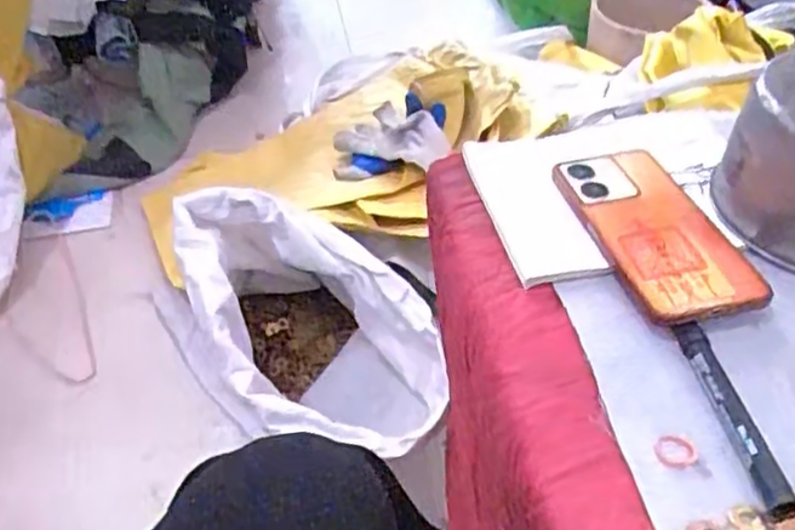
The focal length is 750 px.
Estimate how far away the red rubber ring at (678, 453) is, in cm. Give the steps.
Opposite edges: (654, 451), (697, 452)
True size across the line of sight ~ 2.3 cm
Apparent size = sqrt((697 - 654)**2 + (452 - 451)**2) = 43 px
Depth = focal length * true size / apparent size = 750 * 2.3 / 43 = 40.1 cm
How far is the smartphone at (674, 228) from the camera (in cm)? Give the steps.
Opposite edges: (580, 159), (724, 314)
True size across the line of sight ~ 14.2 cm
Apparent size = sqrt((724 - 580)**2 + (314 - 159)**2) = 212 px
Depth = focal length * true size / apparent size = 750 * 14.2 / 212 = 50.2 cm
